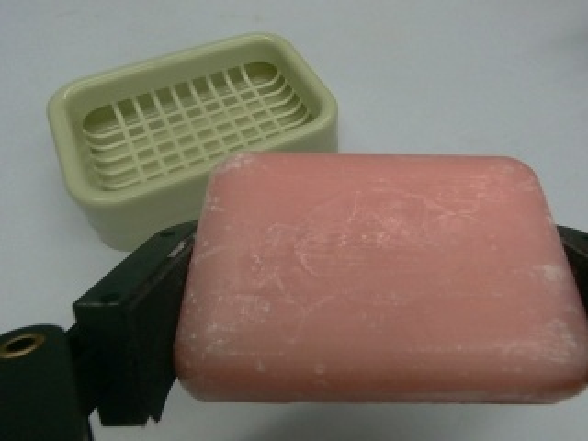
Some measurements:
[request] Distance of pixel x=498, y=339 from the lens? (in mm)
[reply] 63 mm
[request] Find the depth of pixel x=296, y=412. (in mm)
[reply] 146 mm
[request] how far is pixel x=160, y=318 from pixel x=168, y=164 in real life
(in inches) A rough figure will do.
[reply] 5 in
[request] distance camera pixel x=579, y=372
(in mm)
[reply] 61 mm
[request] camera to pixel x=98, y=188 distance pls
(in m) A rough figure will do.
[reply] 0.17 m
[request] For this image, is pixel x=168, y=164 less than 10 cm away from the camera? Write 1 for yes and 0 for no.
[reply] 0
